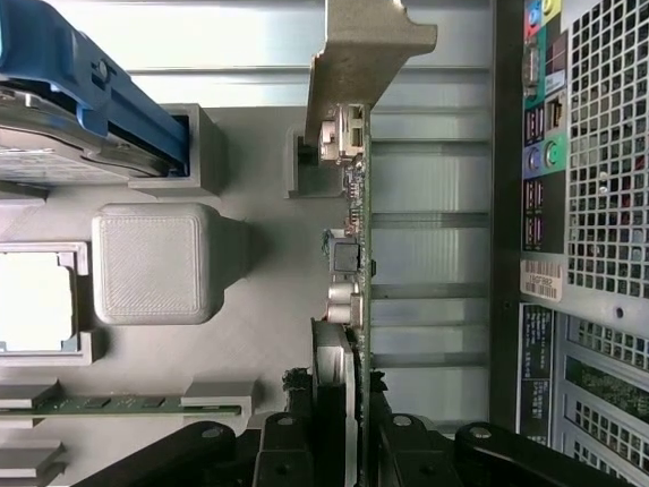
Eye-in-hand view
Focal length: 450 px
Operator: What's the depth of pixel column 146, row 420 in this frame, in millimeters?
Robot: Roughly 240 millimeters
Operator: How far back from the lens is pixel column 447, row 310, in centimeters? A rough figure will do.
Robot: Roughly 25 centimeters
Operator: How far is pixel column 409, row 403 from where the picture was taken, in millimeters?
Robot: Roughly 253 millimeters
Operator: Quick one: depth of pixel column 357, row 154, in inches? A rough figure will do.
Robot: Roughly 5 inches
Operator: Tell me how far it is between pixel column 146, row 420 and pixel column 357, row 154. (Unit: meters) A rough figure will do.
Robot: Roughly 0.20 meters
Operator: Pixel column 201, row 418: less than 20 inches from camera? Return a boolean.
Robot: True
